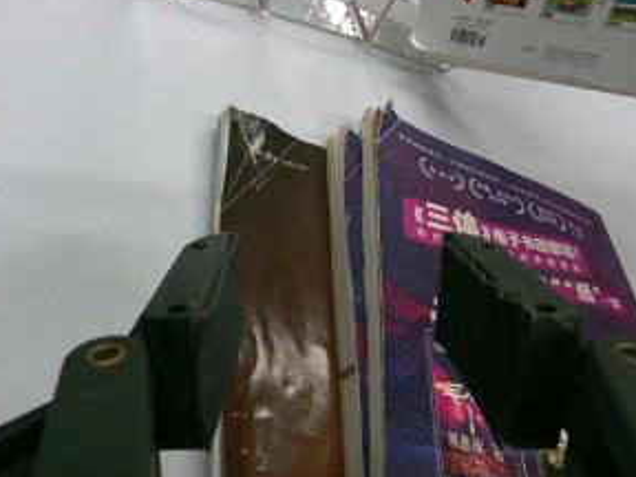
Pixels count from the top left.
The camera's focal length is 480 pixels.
Along the camera's viewing axis, the brown cover located at <285, 301> is one hundred ninety-four millimetres out.
The depth at the purple cover located at <416, 288> is two hundred seven millimetres.
Checking the surface at <255, 383> against the surface at <157, 120>, the farther from the camera turns out to be the surface at <157, 120>.
